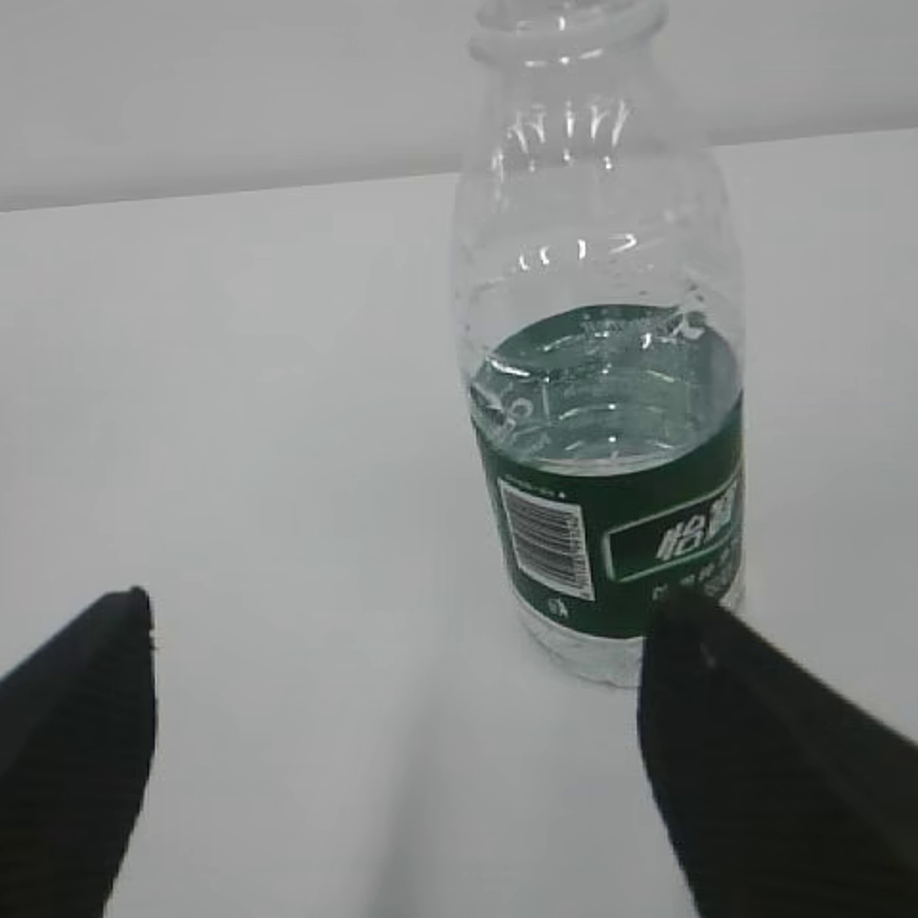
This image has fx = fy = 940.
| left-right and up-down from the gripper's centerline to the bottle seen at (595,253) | 39mm to the right, 31mm up |
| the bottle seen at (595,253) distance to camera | 173mm |
